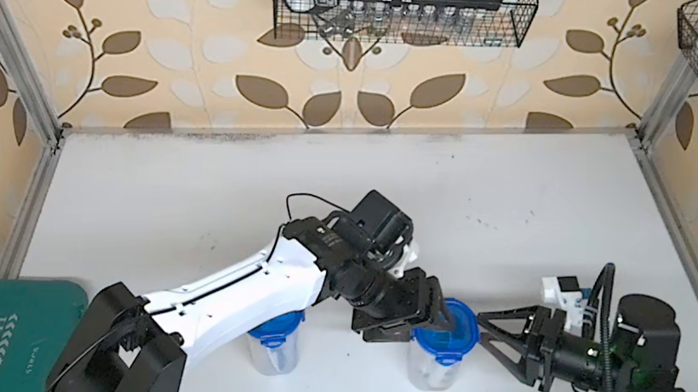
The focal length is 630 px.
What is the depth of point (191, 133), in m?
1.226
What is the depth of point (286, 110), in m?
1.227
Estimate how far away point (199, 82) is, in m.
1.175
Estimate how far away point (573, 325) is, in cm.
78.0
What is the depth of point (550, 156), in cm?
119.2
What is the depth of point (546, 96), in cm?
118.7
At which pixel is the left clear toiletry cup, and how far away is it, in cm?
(272, 360), 87.6 cm
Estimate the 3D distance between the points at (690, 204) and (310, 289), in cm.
89.7
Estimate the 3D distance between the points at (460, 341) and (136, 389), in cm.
45.8
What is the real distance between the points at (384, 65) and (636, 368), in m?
0.664
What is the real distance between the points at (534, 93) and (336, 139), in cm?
38.5
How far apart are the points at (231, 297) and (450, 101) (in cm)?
79.3
